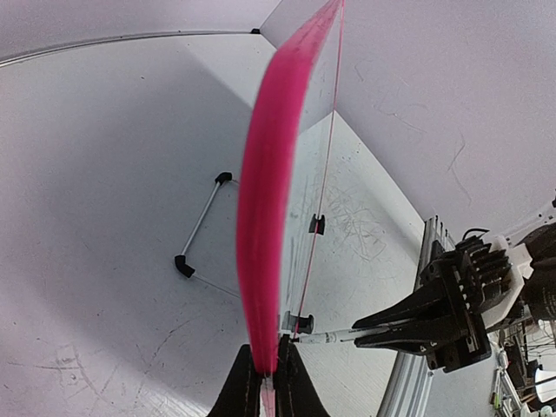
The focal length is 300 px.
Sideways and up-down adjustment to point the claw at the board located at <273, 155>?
right 0 centimeters, up 7 centimeters
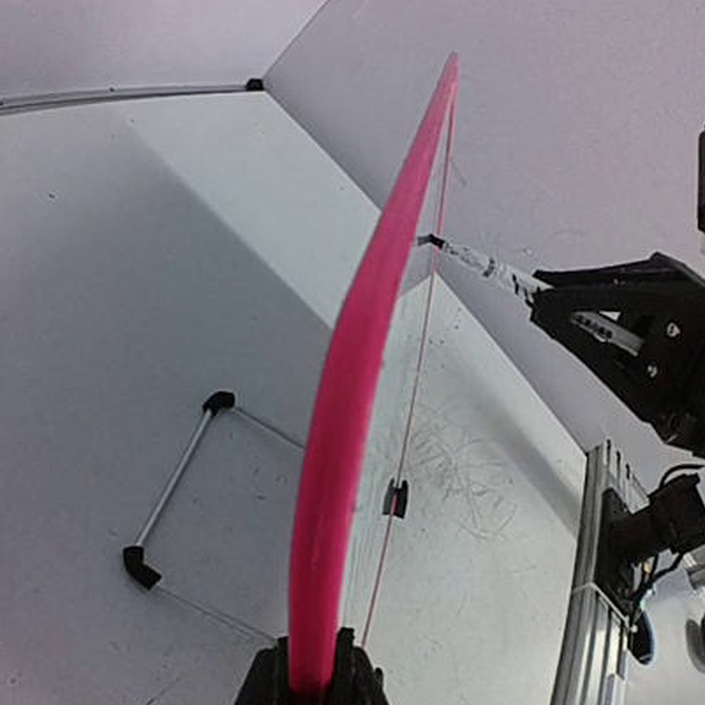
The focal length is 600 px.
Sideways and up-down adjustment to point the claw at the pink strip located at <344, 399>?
right 0 centimeters, up 5 centimeters
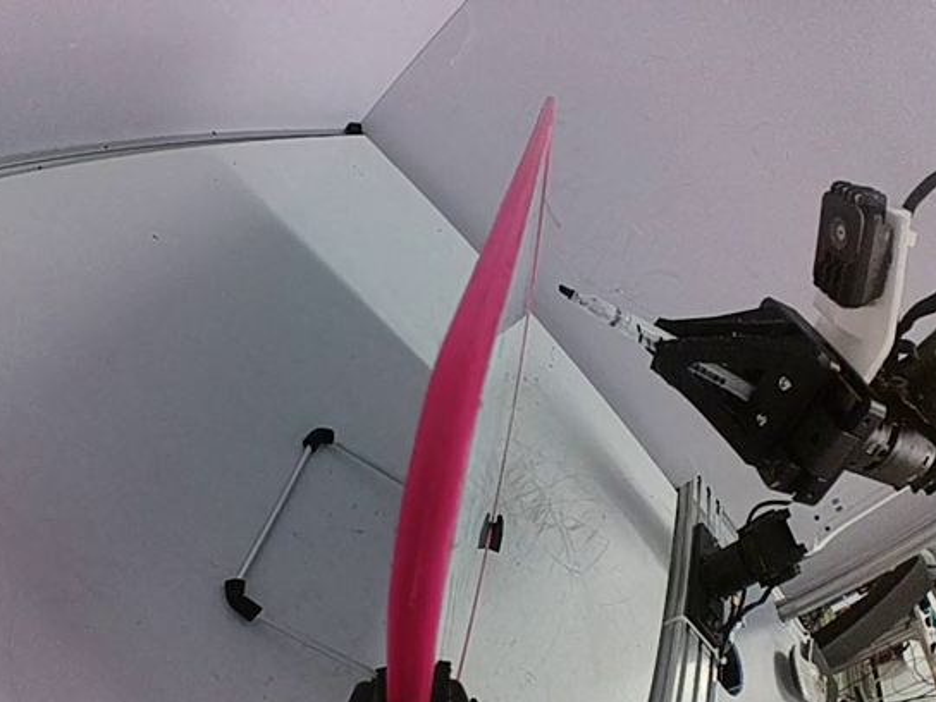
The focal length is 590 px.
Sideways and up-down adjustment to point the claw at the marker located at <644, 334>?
right 10 centimeters, up 1 centimeter
